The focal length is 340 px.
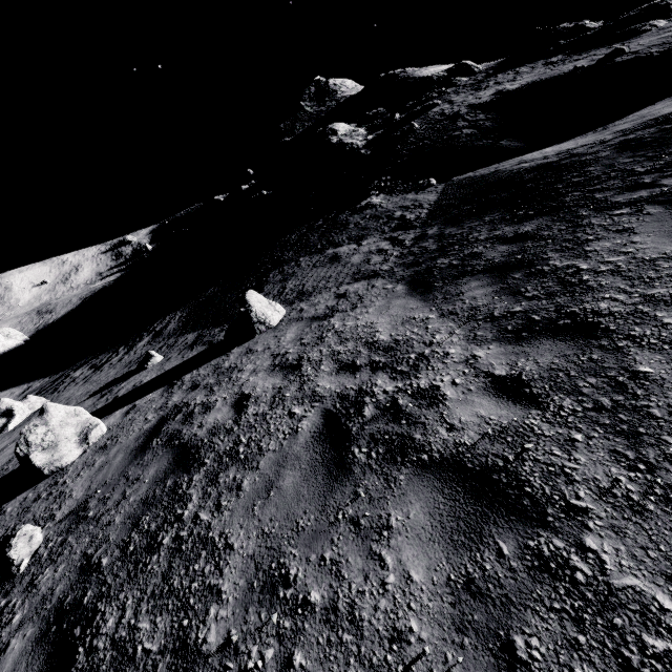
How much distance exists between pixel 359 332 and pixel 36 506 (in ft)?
20.6

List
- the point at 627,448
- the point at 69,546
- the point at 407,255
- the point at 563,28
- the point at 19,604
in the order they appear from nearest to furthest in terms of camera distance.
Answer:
the point at 627,448
the point at 19,604
the point at 69,546
the point at 407,255
the point at 563,28

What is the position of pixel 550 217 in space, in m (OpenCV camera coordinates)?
(4.03, -2.22, 6.31)

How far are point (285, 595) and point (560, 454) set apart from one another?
7.73ft

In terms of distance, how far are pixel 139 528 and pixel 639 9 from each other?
126ft

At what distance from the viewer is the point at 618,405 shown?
2686mm

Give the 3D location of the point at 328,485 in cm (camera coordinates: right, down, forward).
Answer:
(-8, 145, 326)

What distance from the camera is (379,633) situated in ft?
6.91

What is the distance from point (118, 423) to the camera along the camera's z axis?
24.7 ft

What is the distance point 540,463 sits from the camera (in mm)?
2559

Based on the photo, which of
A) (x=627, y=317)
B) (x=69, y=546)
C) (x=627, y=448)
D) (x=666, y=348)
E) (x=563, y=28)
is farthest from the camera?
(x=563, y=28)

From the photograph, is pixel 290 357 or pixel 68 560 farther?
pixel 290 357

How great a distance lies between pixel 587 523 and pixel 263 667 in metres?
2.31

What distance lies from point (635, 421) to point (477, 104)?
2520cm

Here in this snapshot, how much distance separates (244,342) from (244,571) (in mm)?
6514

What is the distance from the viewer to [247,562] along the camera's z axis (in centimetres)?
294

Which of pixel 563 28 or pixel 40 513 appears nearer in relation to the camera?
pixel 40 513

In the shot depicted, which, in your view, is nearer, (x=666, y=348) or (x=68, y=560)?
(x=666, y=348)

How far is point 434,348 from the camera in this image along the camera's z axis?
181 inches

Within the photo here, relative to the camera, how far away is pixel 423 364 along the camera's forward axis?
4.35 m

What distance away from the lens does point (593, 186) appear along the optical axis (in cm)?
656

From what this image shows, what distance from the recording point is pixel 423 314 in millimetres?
5660

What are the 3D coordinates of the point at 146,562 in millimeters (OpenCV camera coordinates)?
(-1968, 2349, 3488)
